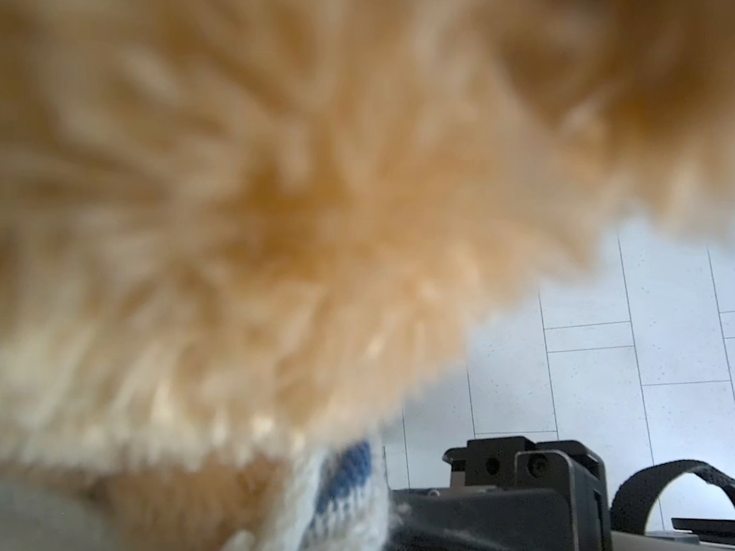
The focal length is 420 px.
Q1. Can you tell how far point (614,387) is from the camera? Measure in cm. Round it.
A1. Close to 72 centimeters.

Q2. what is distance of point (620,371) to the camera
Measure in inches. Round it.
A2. That's 28 inches.

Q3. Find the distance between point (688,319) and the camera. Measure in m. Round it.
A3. Depth: 0.71 meters.

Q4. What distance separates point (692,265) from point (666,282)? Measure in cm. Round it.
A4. Around 5 centimeters.

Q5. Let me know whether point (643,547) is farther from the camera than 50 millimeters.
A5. Yes.

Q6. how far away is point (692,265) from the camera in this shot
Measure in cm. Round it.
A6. I'd estimate 72 centimeters.

